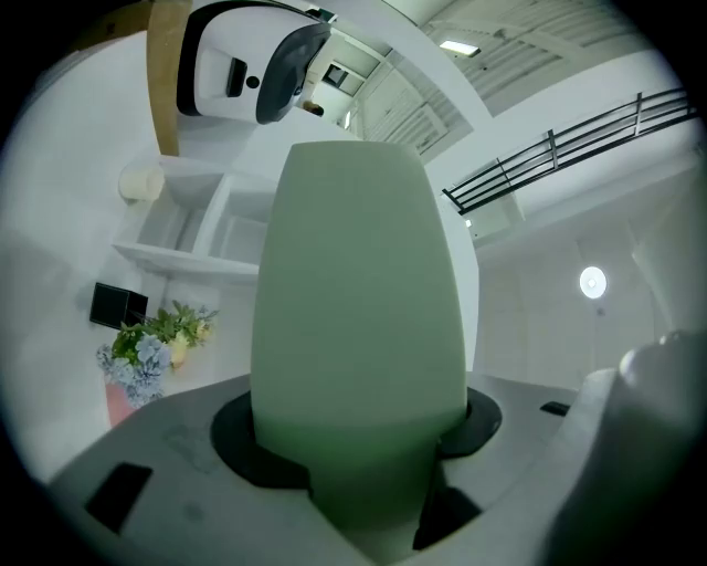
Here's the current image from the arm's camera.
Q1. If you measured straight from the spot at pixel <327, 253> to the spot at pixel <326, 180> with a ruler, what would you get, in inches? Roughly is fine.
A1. It's about 2in.

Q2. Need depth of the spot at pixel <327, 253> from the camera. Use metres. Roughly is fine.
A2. Somewhere near 0.07m.

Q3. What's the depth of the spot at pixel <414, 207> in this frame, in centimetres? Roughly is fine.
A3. Around 8cm.

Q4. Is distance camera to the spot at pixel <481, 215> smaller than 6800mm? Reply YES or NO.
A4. YES.

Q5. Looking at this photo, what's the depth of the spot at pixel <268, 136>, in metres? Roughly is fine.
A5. The spot at pixel <268, 136> sits about 0.69m away.

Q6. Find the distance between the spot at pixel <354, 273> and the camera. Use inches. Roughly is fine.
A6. The depth is 3in.

